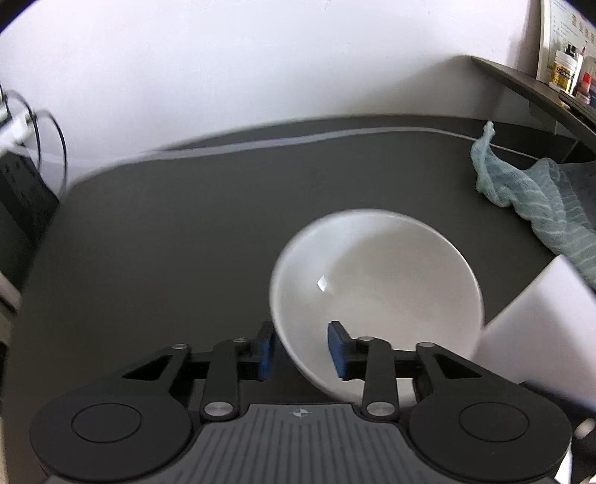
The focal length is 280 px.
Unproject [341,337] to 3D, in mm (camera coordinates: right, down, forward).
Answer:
(18, 35, 111)

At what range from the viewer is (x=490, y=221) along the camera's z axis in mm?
256

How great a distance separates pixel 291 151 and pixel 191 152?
0.152 m

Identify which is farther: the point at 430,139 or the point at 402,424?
the point at 430,139

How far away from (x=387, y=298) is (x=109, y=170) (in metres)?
0.449

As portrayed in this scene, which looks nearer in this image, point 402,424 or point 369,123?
point 402,424

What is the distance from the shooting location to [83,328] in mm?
202

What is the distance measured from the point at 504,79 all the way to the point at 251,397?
0.580 meters

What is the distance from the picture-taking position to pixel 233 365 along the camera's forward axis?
0.265ft

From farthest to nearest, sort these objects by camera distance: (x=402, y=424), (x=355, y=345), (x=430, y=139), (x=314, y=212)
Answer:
(x=430, y=139) > (x=314, y=212) > (x=355, y=345) > (x=402, y=424)

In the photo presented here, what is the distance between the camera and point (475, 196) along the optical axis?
11.18 inches

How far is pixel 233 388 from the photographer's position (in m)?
0.067

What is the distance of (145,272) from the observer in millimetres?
241

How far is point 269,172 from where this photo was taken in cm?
32.4

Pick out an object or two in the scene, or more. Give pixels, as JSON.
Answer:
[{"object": "shelf jars", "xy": [566, 71]}]

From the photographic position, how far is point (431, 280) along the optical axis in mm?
165

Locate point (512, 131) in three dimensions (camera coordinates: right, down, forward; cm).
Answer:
(46.0, -26.0, 42.1)

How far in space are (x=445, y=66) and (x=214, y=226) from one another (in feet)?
1.573
